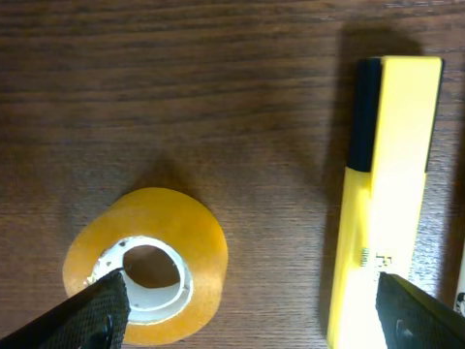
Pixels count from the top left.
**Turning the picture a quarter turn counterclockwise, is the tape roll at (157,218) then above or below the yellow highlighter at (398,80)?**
Below

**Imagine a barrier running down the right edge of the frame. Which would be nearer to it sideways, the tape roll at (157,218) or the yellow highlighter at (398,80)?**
The yellow highlighter

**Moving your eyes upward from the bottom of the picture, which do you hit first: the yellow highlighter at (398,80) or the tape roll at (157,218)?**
The tape roll

